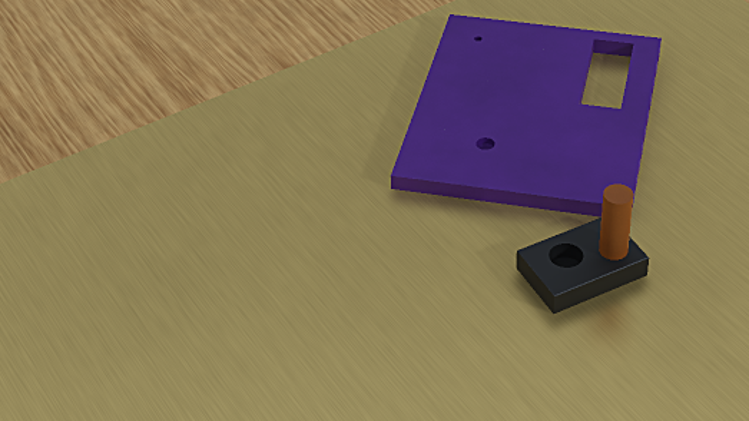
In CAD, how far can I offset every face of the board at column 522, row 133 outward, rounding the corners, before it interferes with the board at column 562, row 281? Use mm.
about 13 mm

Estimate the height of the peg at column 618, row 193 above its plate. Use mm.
about 46 mm

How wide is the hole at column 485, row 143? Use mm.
about 13 mm

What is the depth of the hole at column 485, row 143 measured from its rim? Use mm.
about 5 mm

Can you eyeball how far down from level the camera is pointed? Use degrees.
about 43°

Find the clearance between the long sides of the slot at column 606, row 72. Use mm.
about 29 mm

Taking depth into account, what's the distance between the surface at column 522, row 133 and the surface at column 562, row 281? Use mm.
about 144 mm

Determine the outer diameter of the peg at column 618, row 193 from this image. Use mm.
about 18 mm

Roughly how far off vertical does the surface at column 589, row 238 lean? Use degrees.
about 90°

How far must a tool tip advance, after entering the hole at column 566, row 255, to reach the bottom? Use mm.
about 12 mm

